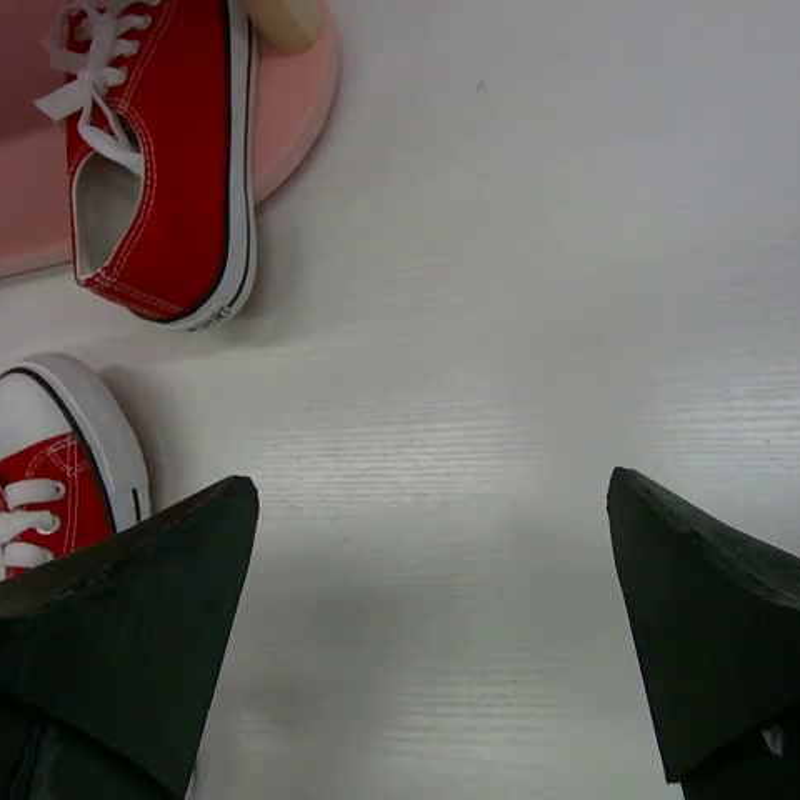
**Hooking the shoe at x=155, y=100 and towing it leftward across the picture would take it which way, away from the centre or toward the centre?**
away from the centre

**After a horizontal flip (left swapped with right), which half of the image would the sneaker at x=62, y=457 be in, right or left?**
right

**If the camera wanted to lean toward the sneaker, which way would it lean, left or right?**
left

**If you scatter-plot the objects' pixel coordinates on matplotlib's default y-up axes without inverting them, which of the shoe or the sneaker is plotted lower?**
the shoe

